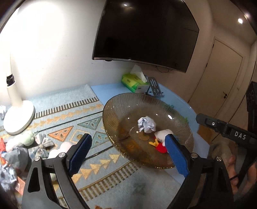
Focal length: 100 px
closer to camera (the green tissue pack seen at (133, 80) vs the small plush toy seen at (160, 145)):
the small plush toy
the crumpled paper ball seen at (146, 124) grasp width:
2.0 in
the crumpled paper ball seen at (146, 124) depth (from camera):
10.4 in
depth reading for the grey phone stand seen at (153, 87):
16.7 in
